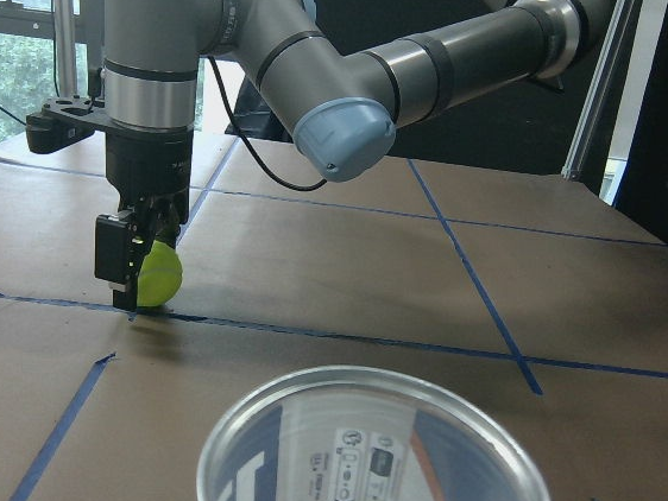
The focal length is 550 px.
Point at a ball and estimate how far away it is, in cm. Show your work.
Location: (161, 273)
Opposite edges: (150, 307), (170, 247)
Size in the image = √((170 − 150)² + (307 − 247)²) = 63 px
True size ≈ 6.3 cm
Depth = focal length × true size ÷ size in the image = 550 × 6.3 ÷ 63 = 55.0 cm
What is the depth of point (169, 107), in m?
0.437
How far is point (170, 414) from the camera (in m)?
0.432
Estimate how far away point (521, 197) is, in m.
1.123
